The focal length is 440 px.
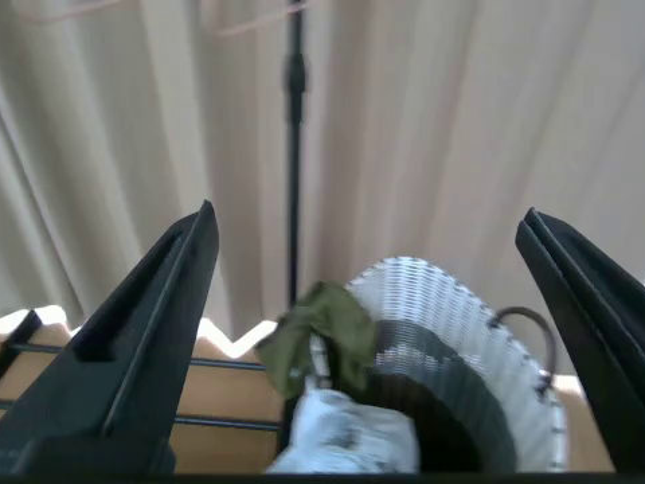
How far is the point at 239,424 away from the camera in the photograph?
93.4cm

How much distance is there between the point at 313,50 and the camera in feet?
2.303

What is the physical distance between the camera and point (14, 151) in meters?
0.802

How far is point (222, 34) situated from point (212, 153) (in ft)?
0.723

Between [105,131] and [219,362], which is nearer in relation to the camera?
[105,131]

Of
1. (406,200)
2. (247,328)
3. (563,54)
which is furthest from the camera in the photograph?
(247,328)

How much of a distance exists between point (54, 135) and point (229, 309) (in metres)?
0.525

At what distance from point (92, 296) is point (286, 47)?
727mm

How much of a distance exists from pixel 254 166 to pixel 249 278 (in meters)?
0.318

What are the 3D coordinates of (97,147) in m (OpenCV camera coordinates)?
(-0.405, -0.171, 0.802)

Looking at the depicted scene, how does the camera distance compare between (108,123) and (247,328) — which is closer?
(108,123)

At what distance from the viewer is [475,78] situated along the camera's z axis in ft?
2.422

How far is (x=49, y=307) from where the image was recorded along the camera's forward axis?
107.9 cm

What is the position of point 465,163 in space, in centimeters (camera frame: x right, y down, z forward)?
(27.7, -15.2, 84.2)

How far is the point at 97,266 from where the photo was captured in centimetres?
99.0

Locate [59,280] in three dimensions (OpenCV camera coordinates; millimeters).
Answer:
(-604, 88, 1025)

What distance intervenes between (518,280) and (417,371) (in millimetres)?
309

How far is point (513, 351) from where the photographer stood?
635mm

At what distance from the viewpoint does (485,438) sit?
2.482 feet

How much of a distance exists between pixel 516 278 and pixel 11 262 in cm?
110.1

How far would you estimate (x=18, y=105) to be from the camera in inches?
28.84

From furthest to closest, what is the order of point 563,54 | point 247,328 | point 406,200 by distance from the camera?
point 247,328 → point 406,200 → point 563,54

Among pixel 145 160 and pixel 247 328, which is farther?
pixel 247 328
